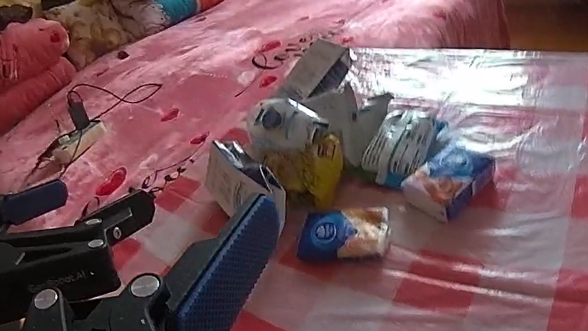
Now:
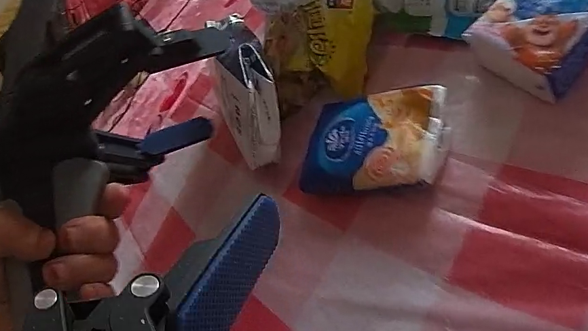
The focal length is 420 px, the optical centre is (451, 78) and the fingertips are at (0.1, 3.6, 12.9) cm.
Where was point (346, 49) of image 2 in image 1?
[326, 182]
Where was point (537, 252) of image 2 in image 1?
[441, 286]
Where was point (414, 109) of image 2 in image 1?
[370, 219]
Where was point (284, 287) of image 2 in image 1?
[287, 312]
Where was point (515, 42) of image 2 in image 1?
[429, 189]
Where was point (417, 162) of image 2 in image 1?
[375, 244]
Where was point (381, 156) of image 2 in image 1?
[355, 240]
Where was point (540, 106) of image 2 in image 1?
[439, 224]
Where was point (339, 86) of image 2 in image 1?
[321, 203]
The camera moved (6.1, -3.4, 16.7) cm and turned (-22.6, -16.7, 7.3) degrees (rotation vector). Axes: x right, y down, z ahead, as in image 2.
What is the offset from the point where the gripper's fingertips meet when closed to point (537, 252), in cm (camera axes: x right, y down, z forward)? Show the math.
Match in image 1: (441, 286)
Lens distortion: too large to triangulate
Estimated depth ≈ 14.2 cm
Right of the camera ≈ 3.2 cm
Down from the camera ≈ 6.4 cm
Offset = (right, down, depth) − fingertips = (3.2, 6.4, 14.2) − (0.1, 3.6, 12.9) = (3.1, 2.8, 1.3) cm
Between the fingers? no
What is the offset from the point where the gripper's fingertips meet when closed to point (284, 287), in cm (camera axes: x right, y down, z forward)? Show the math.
Match in image 1: (287, 312)
Lens distortion: significant, but it mostly cancels in the depth
Without the rotation = (287, 312) rotated by (22.6, 16.7, -7.3) degrees = (445, 127)
Shift in x = 445 − 284 = 161 px
Pixels from centre = 445 − 451 = -6 px
Depth = (focal length × move right − pixels from centre × move ahead) ÷ shift = (420 × 6.1 − (-6) × 16.7) ÷ 161 = (2562 − (-100.2)) ÷ 161 = 2662.2 ÷ 161 = 16.5 cm
Right of the camera ≈ -7.7 cm
Down from the camera ≈ 9.6 cm
Offset = (right, down, depth) − fingertips = (-7.7, 9.6, 16.5) − (0.1, 3.6, 12.9) = (-7.8, 6.0, 3.6) cm
Between the fingers? no
